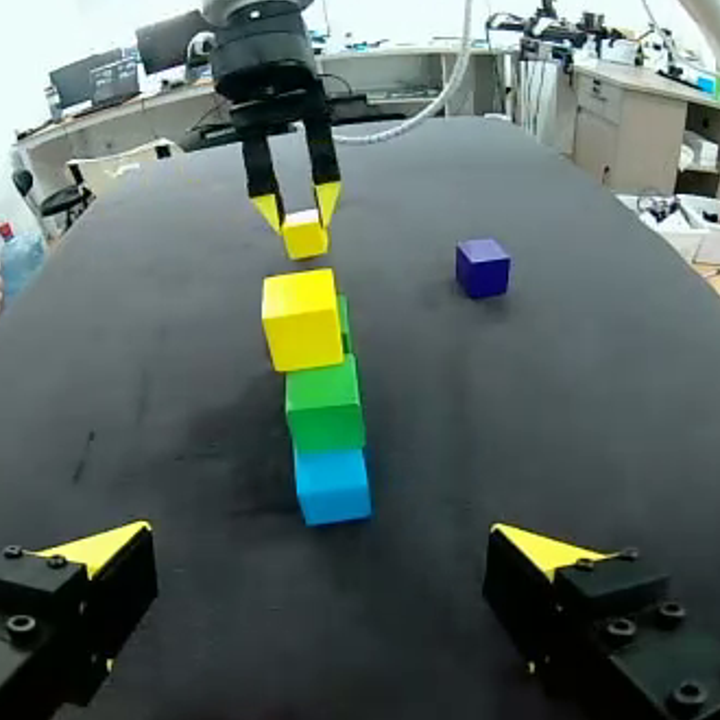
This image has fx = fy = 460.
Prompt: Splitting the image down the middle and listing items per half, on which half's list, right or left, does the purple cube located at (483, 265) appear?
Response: right

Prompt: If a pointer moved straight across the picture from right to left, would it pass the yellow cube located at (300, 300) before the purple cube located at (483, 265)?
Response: no

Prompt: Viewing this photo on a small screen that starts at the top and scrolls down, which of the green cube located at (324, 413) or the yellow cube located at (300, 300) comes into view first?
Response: the yellow cube

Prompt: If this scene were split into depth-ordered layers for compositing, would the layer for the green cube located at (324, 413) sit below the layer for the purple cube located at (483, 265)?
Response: no

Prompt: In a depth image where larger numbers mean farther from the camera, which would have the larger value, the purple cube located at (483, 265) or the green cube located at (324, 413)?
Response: the purple cube

